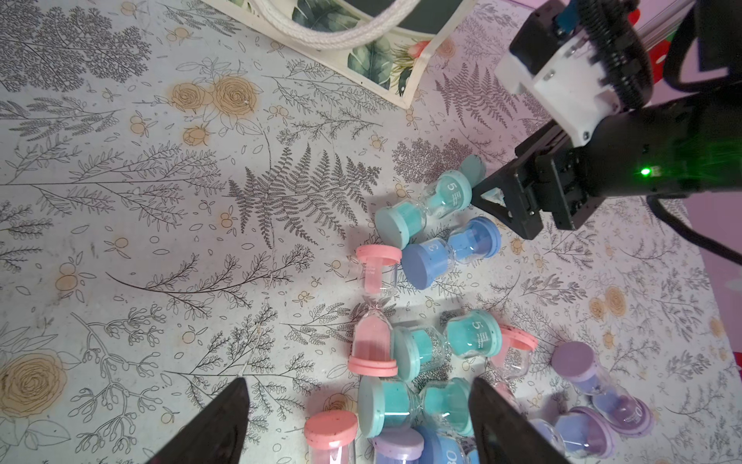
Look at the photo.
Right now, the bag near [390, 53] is 32.2 centimeters from the gripper tips.
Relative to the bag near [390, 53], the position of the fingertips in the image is lower.
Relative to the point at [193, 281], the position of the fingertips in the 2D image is lower.
